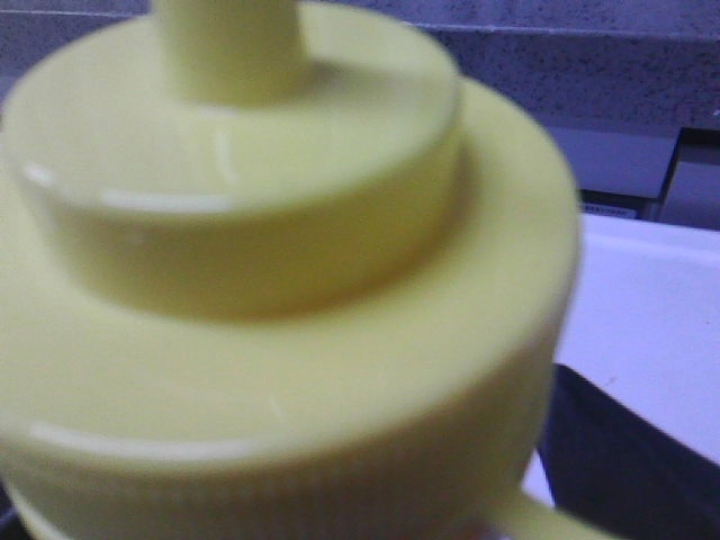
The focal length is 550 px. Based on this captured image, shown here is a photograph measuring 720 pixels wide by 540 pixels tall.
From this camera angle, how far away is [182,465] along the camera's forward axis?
0.172 ft

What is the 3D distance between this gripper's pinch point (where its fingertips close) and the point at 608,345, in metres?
0.15

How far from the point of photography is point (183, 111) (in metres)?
0.07

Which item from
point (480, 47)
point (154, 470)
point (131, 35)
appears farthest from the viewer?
point (480, 47)

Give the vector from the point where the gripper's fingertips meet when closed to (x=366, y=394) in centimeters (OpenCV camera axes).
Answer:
(-0.2, -1.7, -5.8)

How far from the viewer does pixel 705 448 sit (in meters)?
0.20

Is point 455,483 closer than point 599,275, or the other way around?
point 455,483

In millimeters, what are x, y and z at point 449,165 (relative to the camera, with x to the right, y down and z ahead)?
(13, -13, 78)

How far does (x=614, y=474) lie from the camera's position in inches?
3.27

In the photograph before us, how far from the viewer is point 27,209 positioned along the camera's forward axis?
0.06m

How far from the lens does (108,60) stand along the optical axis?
0.07m

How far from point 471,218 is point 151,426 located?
5.1 cm

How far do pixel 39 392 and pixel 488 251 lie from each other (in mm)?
57

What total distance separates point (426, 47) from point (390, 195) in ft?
0.14

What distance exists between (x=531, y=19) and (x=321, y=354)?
0.756 ft

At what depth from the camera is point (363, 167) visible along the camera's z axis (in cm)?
6.4

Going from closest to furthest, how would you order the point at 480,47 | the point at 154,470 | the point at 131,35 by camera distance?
the point at 154,470, the point at 131,35, the point at 480,47

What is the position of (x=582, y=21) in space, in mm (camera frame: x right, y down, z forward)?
(95, -99, 236)

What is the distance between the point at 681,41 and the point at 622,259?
98 millimetres

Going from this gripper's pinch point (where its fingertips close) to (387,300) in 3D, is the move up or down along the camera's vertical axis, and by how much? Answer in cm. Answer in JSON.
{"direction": "up", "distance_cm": 2.7}

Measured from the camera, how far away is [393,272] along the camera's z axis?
2.74 inches

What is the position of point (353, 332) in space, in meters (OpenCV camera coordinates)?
(0.000, 0.009, 0.063)

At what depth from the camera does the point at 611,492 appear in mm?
84

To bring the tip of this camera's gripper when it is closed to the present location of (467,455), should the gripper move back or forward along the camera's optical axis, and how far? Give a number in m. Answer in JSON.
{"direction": "back", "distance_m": 0.049}

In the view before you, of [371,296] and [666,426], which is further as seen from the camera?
[666,426]

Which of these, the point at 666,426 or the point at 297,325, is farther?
the point at 666,426
